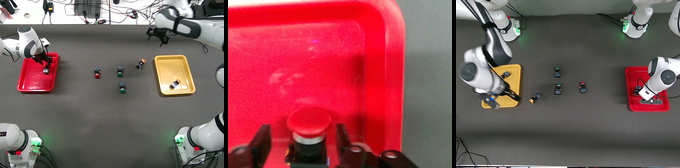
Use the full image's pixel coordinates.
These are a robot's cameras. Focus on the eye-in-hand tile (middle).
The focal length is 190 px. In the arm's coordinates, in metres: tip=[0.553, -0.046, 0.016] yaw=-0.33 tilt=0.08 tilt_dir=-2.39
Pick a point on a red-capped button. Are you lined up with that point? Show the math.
Red-capped button: at (309, 122)
Where the gripper would land: (303, 141)
Gap right in the image ≈ 0.006 m
Gap up in the image ≈ 0.020 m
Image right, in the arm's axes = (cos(yaw), sin(yaw)) = (cos(-0.33), sin(-0.33)) = (0.946, -0.324)
Image up, in the arm's axes = (-sin(yaw), cos(yaw)) = (0.324, 0.946)
Move = gap right × image right + gap up × image up = 0.006 × (0.946, -0.324) + 0.020 × (0.324, 0.946) = (0.012, 0.017) m
Target = tip + move = (0.553, -0.046) + (0.012, 0.017) = (0.565, -0.029) m
Distance to move = √(0.012² + 0.017²) = 0.021 m
Lined up (within 0.02 m)? 0.021 ≥ 0.02, so no
